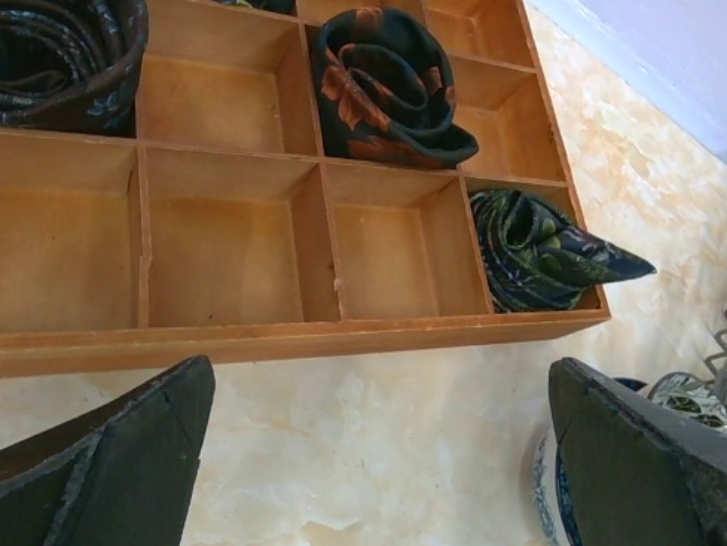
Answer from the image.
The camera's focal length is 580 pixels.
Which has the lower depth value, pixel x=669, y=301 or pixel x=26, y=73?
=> Pixel x=26, y=73 is closest.
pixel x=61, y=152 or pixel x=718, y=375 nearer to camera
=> Pixel x=61, y=152, it seems.
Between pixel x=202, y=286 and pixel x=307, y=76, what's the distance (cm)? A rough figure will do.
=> Around 12 centimeters, point to point.
